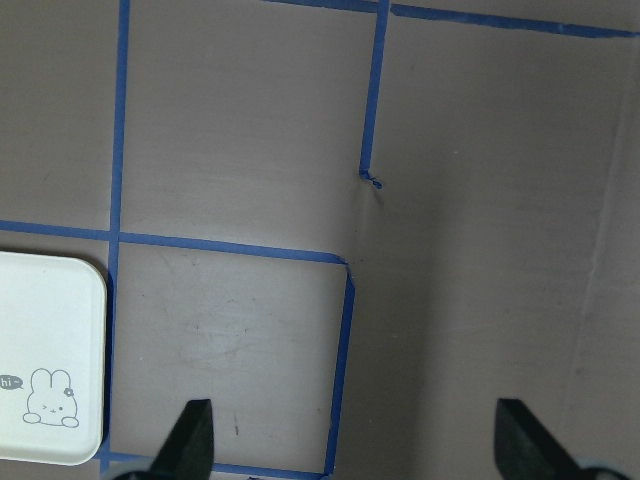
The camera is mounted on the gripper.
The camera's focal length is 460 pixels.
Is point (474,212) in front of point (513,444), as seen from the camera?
No
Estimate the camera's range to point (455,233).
I'd say 46.0 cm.
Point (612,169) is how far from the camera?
About 45.1 cm from the camera.
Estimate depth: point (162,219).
46.1 cm or so.
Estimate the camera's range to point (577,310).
That's 47.1 cm.
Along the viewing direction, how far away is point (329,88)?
I'd estimate 44.1 cm.
